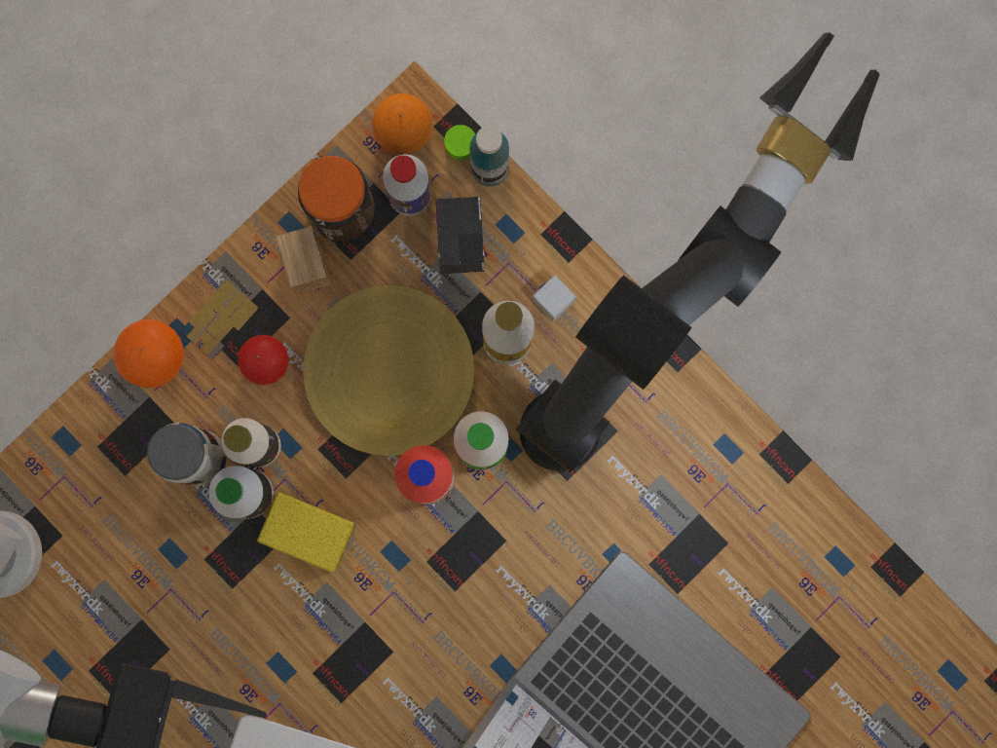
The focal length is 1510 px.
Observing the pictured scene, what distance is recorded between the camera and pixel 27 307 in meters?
2.697

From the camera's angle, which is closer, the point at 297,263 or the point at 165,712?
the point at 165,712

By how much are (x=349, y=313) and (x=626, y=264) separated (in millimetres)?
941

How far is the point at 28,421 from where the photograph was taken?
2677 mm

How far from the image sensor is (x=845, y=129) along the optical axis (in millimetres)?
1619

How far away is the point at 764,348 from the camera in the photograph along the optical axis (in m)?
2.692

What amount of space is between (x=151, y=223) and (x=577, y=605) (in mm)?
1260

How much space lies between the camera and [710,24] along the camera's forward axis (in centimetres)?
275.0

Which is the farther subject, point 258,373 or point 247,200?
point 247,200

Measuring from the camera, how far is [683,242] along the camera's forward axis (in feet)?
8.894

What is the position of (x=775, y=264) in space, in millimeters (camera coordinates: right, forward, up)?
(496, 2707, 196)

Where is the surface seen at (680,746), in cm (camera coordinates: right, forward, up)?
(21.8, 181.9, -44.8)

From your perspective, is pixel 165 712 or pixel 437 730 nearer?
pixel 165 712

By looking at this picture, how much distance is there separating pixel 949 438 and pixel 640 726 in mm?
1106

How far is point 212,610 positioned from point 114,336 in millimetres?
977

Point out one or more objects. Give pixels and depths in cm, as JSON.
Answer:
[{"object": "bottle", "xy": [407, 185], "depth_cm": 177.3}]

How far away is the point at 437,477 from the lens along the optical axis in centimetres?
173.2

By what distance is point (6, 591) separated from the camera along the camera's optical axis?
71.40 inches
